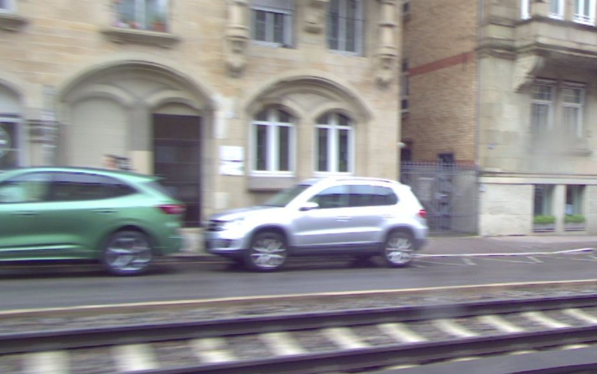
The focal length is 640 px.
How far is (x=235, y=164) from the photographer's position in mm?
16049

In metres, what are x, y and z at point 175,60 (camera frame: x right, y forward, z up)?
(-2.69, 15.50, 2.74)

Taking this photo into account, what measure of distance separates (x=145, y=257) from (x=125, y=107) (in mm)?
5820

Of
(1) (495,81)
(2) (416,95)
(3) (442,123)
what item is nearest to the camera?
(1) (495,81)

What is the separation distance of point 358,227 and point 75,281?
4691mm

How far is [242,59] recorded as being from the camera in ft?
52.6

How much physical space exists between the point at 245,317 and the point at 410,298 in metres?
2.22

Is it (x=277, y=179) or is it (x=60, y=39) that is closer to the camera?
(x=60, y=39)

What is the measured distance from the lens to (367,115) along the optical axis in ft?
56.2

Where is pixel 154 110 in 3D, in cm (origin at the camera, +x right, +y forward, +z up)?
(-324, 1599, 170)

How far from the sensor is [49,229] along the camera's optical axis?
10445mm

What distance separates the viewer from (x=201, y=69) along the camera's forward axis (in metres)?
15.7

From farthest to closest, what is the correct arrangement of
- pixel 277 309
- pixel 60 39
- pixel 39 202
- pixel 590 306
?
pixel 60 39
pixel 39 202
pixel 590 306
pixel 277 309

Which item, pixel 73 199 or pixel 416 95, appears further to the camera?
pixel 416 95

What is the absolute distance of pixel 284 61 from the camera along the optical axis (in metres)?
16.4

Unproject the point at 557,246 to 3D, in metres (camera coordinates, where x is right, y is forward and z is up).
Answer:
(6.86, 16.12, -1.52)

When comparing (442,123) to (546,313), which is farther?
(442,123)

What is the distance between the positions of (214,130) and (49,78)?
3453 millimetres

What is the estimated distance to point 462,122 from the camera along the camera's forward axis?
19.5m

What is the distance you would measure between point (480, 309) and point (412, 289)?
3.10 feet

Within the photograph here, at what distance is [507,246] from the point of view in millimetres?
16050

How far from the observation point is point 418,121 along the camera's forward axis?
2210 centimetres

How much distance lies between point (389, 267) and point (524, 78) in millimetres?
9255
